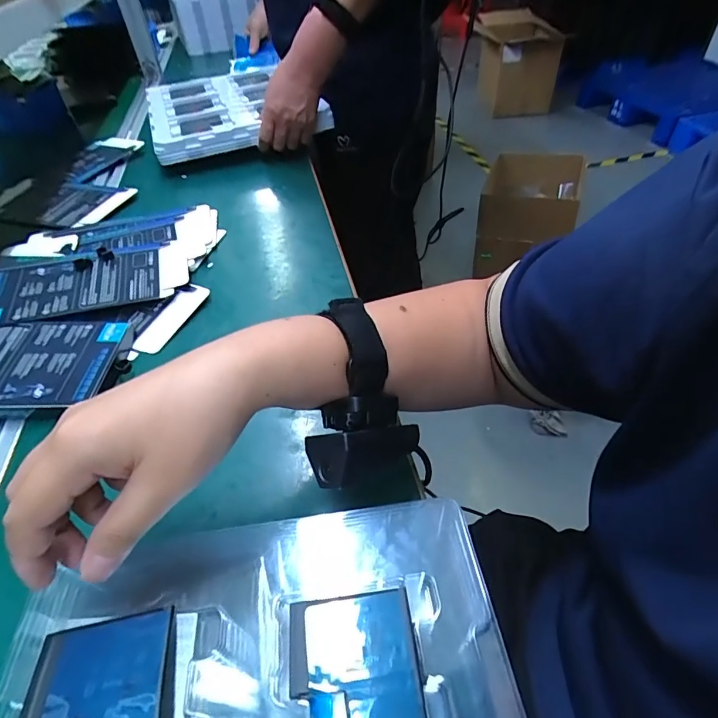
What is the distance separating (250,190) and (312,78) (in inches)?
7.49

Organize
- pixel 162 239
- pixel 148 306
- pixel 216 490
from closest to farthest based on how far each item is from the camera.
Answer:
pixel 216 490 → pixel 148 306 → pixel 162 239

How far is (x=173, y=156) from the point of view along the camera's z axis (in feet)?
2.16

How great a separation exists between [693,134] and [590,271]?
2761 mm

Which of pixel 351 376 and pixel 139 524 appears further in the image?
pixel 351 376

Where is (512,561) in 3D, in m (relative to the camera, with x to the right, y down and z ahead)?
(0.139, 0.184, 0.393)

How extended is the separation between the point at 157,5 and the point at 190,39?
80.9 centimetres

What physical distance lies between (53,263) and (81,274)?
0.153 feet

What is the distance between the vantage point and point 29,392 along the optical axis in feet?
1.16

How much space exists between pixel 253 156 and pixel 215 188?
80 mm

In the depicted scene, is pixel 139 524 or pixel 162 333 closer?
pixel 139 524

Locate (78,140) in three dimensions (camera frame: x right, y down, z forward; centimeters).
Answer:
(-58.1, -45.2, 89.5)

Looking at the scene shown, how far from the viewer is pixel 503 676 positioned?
0.20 m

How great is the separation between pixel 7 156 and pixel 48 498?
0.99m

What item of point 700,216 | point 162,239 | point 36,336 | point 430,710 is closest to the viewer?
point 700,216

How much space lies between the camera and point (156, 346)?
1.356 feet

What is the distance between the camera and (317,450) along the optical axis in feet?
0.79

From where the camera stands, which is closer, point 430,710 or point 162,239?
point 430,710

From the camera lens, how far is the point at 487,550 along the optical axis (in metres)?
0.43

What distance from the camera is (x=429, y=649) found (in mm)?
200

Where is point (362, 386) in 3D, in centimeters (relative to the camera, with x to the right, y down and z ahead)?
(0.2, 1.6, 24.6)

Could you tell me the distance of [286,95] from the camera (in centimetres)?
60.7

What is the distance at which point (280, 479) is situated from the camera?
31.7 cm
